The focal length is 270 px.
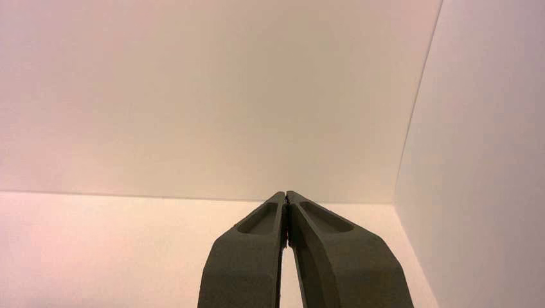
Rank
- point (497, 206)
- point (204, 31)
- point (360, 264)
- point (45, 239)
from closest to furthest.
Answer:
point (360, 264)
point (497, 206)
point (204, 31)
point (45, 239)

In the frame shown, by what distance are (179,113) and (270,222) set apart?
0.512 meters

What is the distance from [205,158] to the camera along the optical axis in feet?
2.015

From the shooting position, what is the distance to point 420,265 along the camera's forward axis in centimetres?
52.6

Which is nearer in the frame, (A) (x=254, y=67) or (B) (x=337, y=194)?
(A) (x=254, y=67)

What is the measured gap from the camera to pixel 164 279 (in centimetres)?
49.6

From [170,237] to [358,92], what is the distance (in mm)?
491

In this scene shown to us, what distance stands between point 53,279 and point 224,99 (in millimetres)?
463

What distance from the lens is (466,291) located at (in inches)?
16.19

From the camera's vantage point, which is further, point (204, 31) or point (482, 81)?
point (204, 31)

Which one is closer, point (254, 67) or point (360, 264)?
point (360, 264)

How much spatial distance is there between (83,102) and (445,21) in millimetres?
696

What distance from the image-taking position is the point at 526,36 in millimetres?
318

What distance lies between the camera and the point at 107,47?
50.3cm

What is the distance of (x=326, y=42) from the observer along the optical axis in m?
0.494

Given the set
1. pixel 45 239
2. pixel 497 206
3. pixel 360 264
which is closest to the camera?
pixel 360 264

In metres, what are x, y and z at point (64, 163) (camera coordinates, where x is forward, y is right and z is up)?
(0.630, -0.474, -0.018)

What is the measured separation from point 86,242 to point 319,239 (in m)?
0.646

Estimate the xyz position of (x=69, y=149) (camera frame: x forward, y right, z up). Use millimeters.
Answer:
(611, -448, 14)

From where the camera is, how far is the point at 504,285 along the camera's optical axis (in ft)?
1.140

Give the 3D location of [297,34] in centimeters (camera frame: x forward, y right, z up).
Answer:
(48.9, 5.2, 21.7)

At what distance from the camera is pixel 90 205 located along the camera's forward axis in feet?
2.186

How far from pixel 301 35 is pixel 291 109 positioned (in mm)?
140
